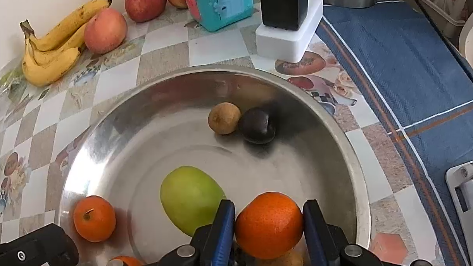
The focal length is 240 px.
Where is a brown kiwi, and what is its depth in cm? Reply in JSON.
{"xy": [223, 118], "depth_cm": 17.8}
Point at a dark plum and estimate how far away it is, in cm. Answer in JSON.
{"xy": [256, 125], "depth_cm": 17.3}
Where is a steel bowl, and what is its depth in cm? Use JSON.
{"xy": [119, 127], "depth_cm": 18.5}
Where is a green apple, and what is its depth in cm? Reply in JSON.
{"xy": [190, 197], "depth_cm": 13.1}
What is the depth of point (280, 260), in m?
0.123
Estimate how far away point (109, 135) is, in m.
0.179
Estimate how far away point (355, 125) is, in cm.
19.0
